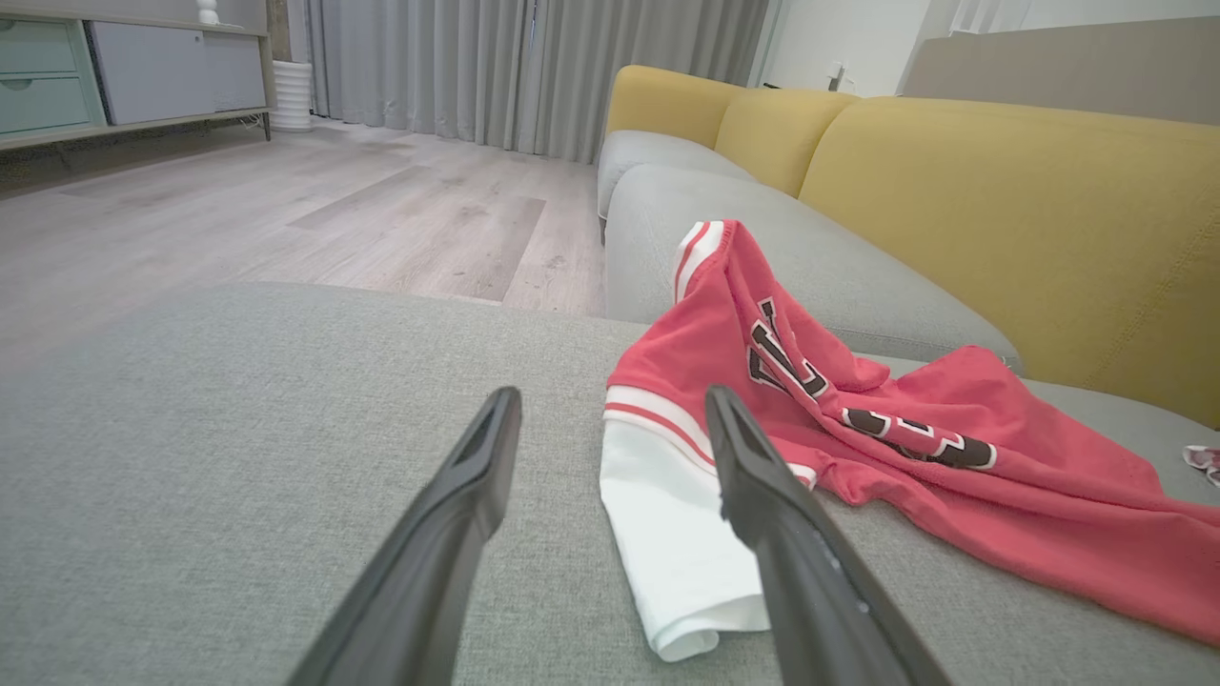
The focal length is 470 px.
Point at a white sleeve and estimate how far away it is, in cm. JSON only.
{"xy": [688, 563], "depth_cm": 17.5}
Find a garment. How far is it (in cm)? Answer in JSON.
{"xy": [942, 441], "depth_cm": 24.2}
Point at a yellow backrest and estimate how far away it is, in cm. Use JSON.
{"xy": [1044, 208], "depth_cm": 69.1}
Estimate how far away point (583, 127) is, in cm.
329.5
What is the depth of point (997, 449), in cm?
24.1
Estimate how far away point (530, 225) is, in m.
1.847
